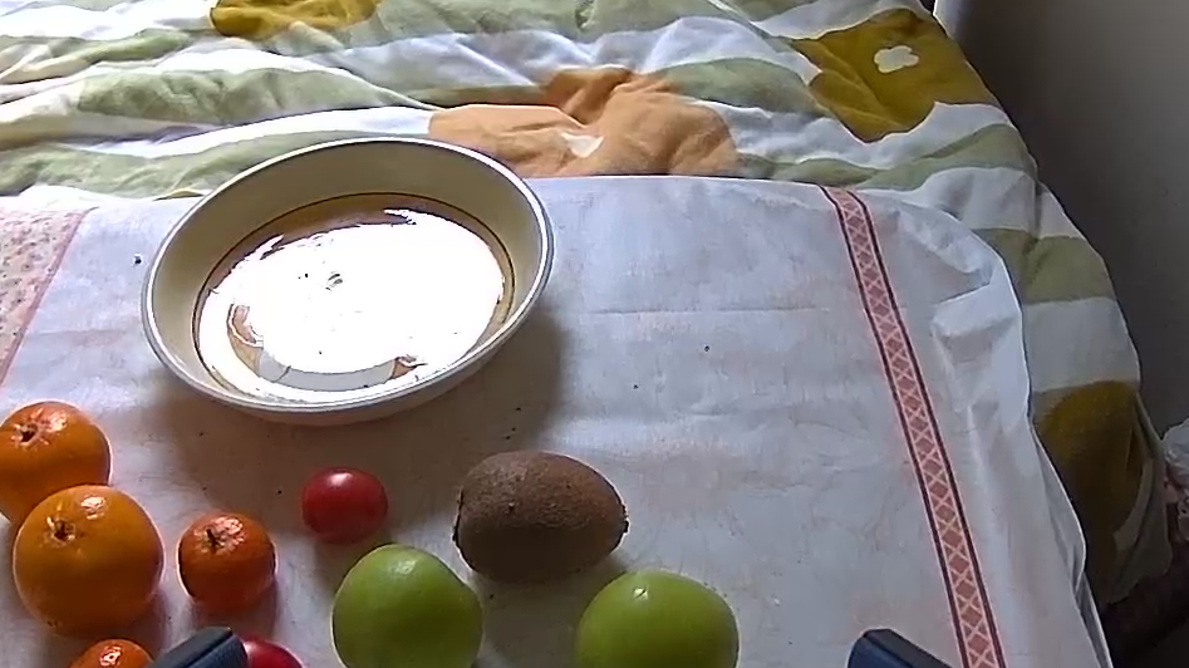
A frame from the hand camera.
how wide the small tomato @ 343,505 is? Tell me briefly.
Width-wise, the small tomato @ 343,505 comes in at 0.035 m.
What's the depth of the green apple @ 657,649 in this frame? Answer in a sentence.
The green apple @ 657,649 appears at a camera distance of 0.289 m.
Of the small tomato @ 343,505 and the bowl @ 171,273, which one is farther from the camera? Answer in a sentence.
Between the bowl @ 171,273 and the small tomato @ 343,505, the greater distance from the camera belongs to the bowl.
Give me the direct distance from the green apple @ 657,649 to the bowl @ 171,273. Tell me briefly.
Straight-line distance, the green apple @ 657,649 to the bowl @ 171,273: 0.308 m.
